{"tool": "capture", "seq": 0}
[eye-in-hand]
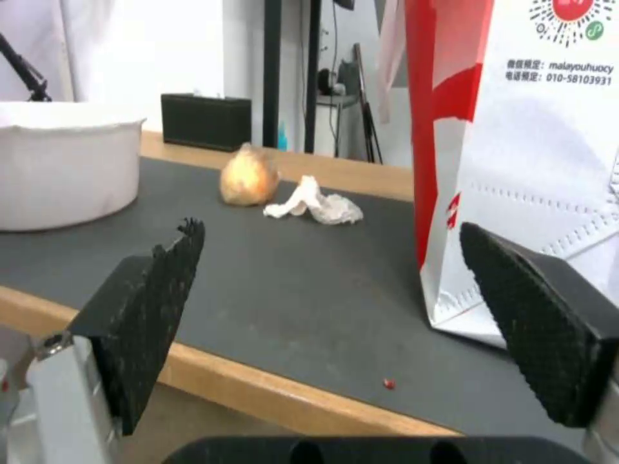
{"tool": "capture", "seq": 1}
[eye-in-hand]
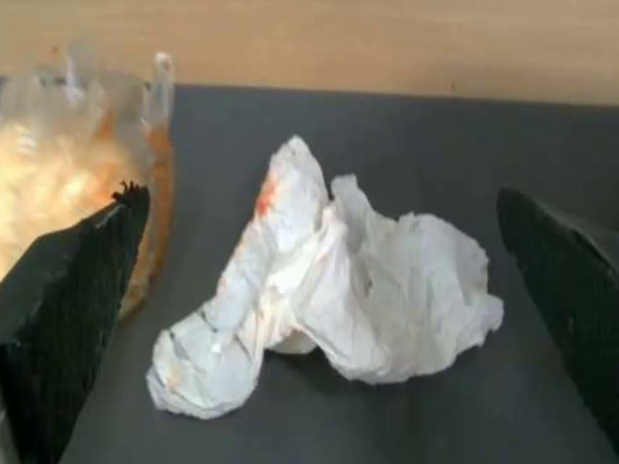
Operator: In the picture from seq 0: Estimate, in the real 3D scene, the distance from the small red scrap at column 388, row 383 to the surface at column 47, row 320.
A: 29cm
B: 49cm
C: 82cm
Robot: A
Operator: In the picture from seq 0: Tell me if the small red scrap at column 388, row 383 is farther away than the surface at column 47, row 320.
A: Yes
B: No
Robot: B
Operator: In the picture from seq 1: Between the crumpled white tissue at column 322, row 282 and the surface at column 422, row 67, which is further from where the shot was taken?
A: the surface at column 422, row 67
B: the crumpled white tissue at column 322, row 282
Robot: A
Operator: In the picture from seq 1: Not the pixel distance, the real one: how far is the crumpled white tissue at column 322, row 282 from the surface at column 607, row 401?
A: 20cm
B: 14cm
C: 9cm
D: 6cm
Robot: C
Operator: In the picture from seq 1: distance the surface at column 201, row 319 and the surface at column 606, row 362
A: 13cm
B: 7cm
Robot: A
